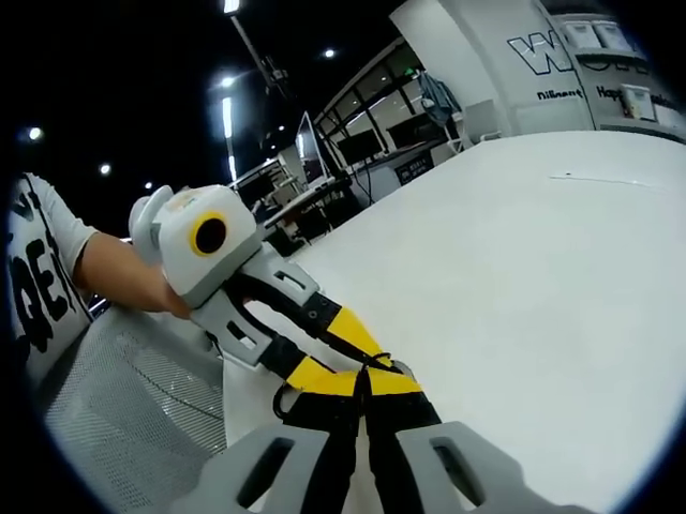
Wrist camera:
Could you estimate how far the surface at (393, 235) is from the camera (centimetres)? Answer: ~37.4 cm
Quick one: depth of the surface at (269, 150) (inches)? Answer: ~168.7 in
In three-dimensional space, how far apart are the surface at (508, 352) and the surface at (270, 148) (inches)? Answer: ~205.4 in
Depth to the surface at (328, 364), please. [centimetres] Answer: ~19.0 cm
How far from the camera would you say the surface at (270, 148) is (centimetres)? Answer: ~425.4 cm
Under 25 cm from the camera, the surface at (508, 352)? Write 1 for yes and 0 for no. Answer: 1
